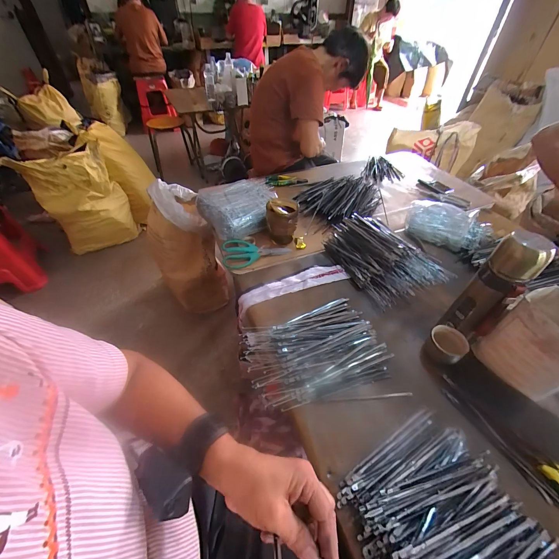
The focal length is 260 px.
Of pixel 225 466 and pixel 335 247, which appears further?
pixel 335 247

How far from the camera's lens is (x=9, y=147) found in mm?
1884

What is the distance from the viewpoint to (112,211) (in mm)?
1531

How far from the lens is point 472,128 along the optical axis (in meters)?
1.466

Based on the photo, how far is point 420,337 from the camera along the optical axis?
1.815 ft

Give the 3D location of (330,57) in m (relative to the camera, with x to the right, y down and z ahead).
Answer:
(0.228, -0.995, 1.179)

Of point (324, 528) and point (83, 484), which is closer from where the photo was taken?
point (83, 484)

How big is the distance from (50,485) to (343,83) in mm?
1599

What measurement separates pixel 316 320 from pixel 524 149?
4.922 ft

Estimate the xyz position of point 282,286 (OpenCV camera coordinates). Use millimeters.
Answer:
(6, 16, 634)

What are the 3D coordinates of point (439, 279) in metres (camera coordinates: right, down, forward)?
(0.396, 0.000, 0.652)

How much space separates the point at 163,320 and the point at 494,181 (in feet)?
5.539

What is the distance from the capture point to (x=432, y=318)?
589 millimetres

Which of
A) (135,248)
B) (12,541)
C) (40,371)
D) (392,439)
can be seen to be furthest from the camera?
(135,248)

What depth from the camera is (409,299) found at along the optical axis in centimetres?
61.0

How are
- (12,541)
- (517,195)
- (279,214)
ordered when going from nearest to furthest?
(12,541) < (279,214) < (517,195)

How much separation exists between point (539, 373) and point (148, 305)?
1.493 metres

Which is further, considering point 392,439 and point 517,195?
point 517,195

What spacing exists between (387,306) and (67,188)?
5.257 ft

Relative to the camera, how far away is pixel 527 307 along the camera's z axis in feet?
1.342

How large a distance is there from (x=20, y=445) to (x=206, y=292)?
116.4cm

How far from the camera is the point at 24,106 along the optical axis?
1799 millimetres

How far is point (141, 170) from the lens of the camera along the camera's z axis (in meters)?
1.600
